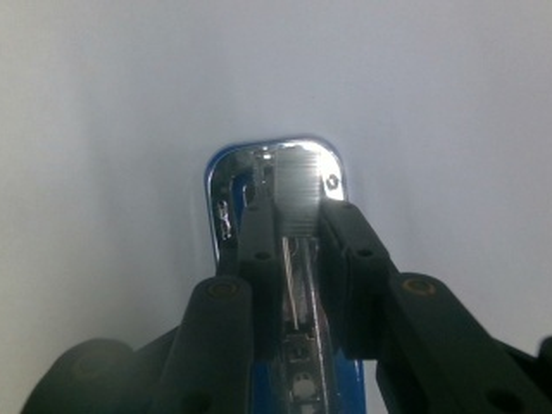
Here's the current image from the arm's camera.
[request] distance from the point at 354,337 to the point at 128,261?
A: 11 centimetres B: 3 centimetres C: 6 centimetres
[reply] A
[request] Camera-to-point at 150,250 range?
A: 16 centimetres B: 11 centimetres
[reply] A
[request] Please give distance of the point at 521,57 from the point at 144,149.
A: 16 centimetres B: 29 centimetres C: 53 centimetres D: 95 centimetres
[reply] A
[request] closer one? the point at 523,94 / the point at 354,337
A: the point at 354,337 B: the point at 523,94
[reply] A
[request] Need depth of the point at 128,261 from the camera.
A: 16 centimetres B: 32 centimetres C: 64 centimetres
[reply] A
